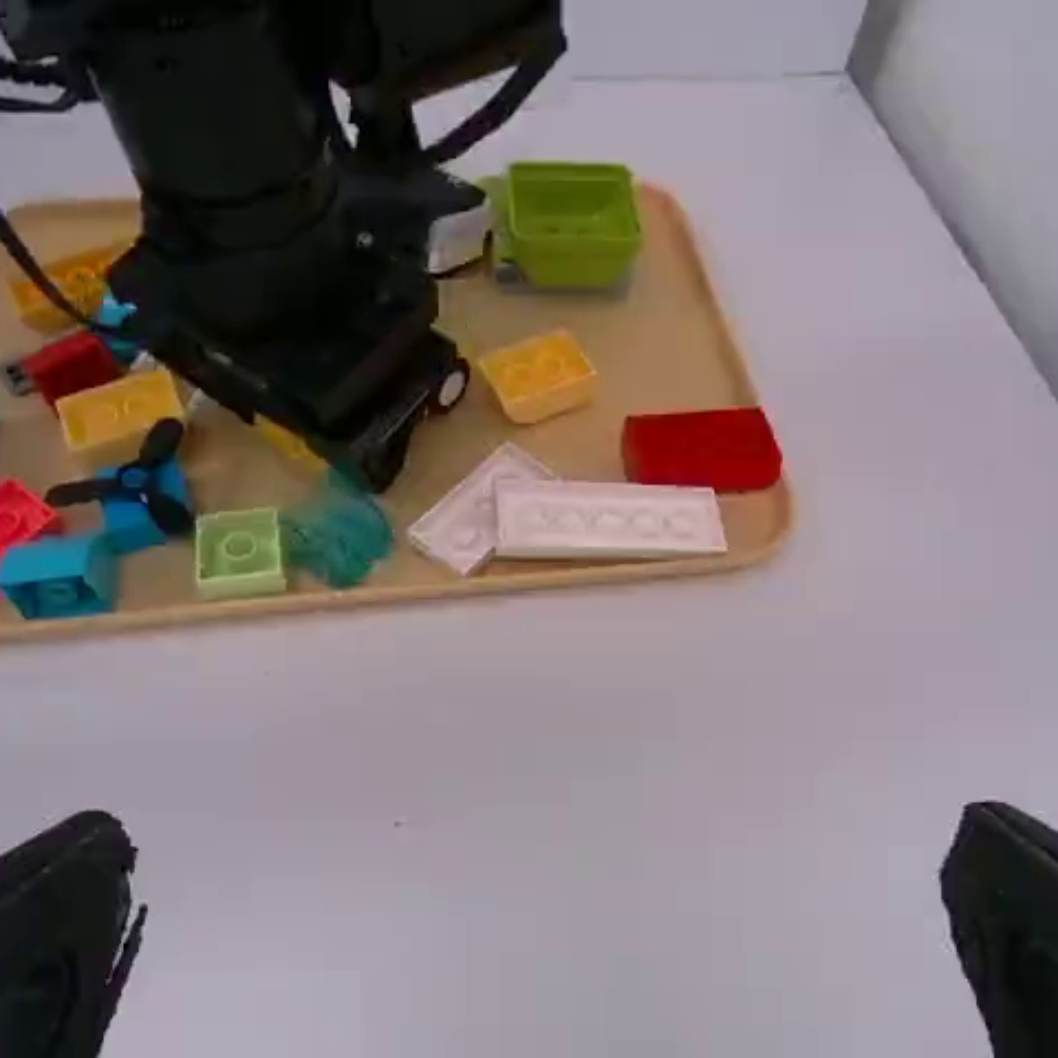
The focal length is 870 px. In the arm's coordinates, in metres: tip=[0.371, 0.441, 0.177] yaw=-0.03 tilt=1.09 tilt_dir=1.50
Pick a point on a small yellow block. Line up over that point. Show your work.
Small yellow block: pixel (538, 375)
Where the gripper would land: (497, 1056)
Gap right in the picture ≈ 0.010 m
Gap up in the picture ≈ 0.268 m
Picture right, in the arm's axes = (cos(yaw), sin(yaw)) = (cos(-0.03), sin(-0.03)) = (1.000, -0.030)
Picture up, in the arm's axes = (-sin(yaw), cos(yaw)) = (0.030, 1.000)
Move = gap right × picture right + gap up × picture up = 0.010 × (1.000, -0.030) + 0.268 × (0.030, 1.000) = (0.018, 0.268) m
Target = tip + move = (0.371, 0.441) + (0.018, 0.268) = (0.389, 0.709) m
Distance to move = √(0.018² + 0.268²) = 0.269 m
Lined up before moving (within 0.02 m)? 0.269 ≥ 0.02, so no
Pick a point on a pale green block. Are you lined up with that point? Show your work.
Pale green block: pixel (239, 554)
Where the gripper would land: (497, 1056)
Gap right in the picture ≈ -0.107 m
Gap up in the picture ≈ 0.168 m
Picture right, in the arm's axes = (cos(yaw), sin(yaw)) = (cos(-0.03), sin(-0.03)) = (1.000, -0.030)
Picture up, in the arm's axes = (-sin(yaw), cos(yaw)) = (0.030, 1.000)
Move = gap right × picture right + gap up × picture up = -0.107 × (1.000, -0.030) + 0.168 × (0.030, 1.000) = (-0.102, 0.171) m
Target = tip + move = (0.371, 0.441) + (-0.102, 0.171) = (0.269, 0.612) m
Distance to move = √((-0.102)² + 0.171²) = 0.199 m
Lined up (within 0.02 m)? 0.199 ≥ 0.02, so no
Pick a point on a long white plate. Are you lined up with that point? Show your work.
Long white plate: pixel (611, 521)
Where the gripper would land: (497, 1056)
Gap right in the picture ≈ 0.040 m
Gap up in the picture ≈ 0.191 m
Picture right, in the arm's axes = (cos(yaw), sin(yaw)) = (cos(-0.03), sin(-0.03)) = (1.000, -0.030)
Picture up, in the arm's axes = (-sin(yaw), cos(yaw)) = (0.030, 1.000)
Move = gap right × picture right + gap up × picture up = 0.040 × (1.000, -0.030) + 0.191 × (0.030, 1.000) = (0.046, 0.190) m
Target = tip + move = (0.371, 0.441) + (0.046, 0.190) = (0.417, 0.631) m
Distance to move = √(0.046² + 0.190²) = 0.195 m
Lined up (within 0.02 m)? 0.195 ≥ 0.02, so no
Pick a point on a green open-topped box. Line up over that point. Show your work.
Green open-topped box: pixel (574, 228)
Where the gripper would land: (497, 1056)
Gap right in the picture ≈ 0.029 m
Gap up in the picture ≈ 0.380 m
Picture right, in the arm's axes = (cos(yaw), sin(yaw)) = (cos(-0.03), sin(-0.03)) = (1.000, -0.030)
Picture up, in the arm's axes = (-sin(yaw), cos(yaw)) = (0.030, 1.000)
Move = gap right × picture right + gap up × picture up = 0.029 × (1.000, -0.030) + 0.380 × (0.030, 1.000) = (0.040, 0.379) m
Target = tip + move = (0.371, 0.441) + (0.040, 0.379) = (0.411, 0.820) m
Distance to move = √(0.040² + 0.379²) = 0.381 m
Lined up before moving (within 0.02 m)? 0.381 ≥ 0.02, so no
